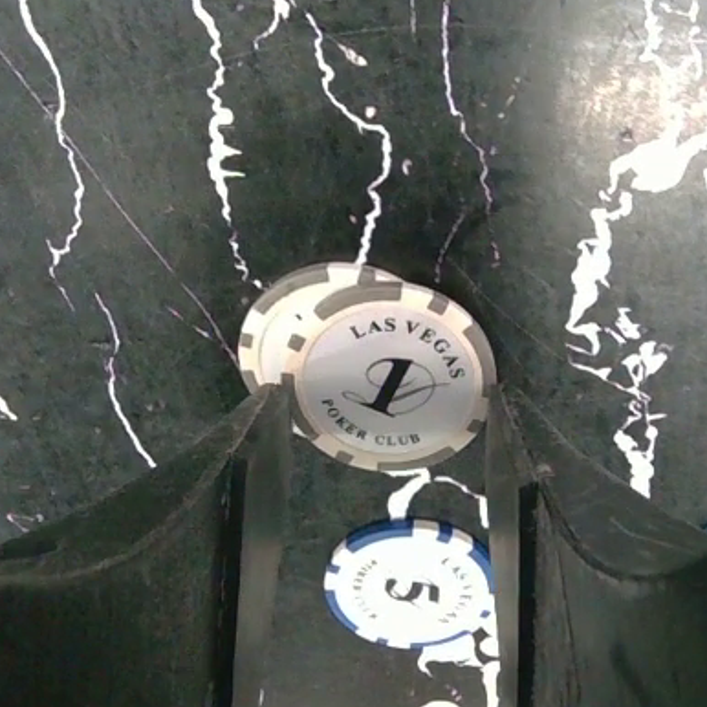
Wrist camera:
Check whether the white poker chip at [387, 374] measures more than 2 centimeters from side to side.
Yes
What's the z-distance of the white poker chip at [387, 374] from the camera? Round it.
Roughly 15 centimeters
